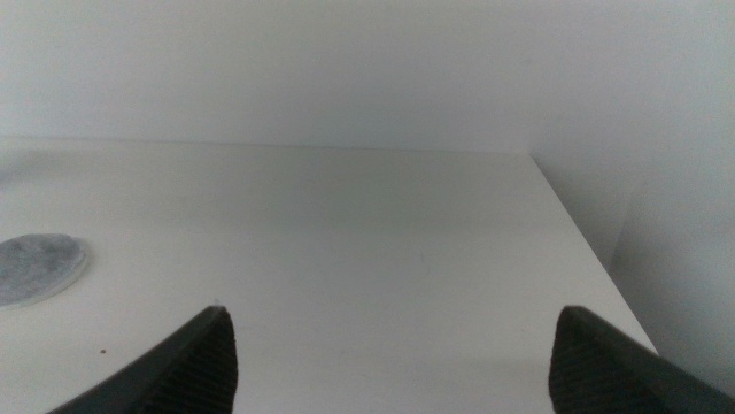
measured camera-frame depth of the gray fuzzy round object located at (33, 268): 0.397 m.
